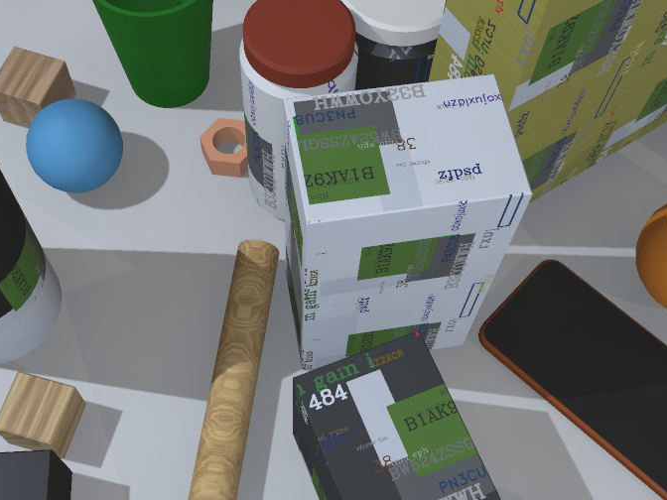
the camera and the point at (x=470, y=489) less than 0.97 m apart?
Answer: Yes
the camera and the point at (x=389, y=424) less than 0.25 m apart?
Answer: No
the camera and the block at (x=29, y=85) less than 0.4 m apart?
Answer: No
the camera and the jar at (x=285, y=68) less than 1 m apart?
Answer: Yes
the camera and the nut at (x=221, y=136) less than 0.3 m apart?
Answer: No
